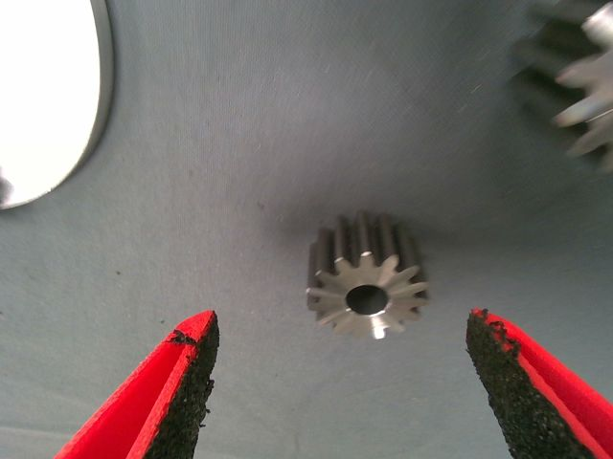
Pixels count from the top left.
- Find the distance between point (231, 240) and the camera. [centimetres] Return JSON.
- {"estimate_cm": 13.6}
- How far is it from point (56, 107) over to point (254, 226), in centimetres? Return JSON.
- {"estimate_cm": 6.8}
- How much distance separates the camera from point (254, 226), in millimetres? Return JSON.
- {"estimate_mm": 132}
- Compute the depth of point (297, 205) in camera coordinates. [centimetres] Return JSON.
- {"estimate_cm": 12.6}
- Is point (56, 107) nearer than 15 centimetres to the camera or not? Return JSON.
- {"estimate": true}
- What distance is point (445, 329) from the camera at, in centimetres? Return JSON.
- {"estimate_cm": 16.0}
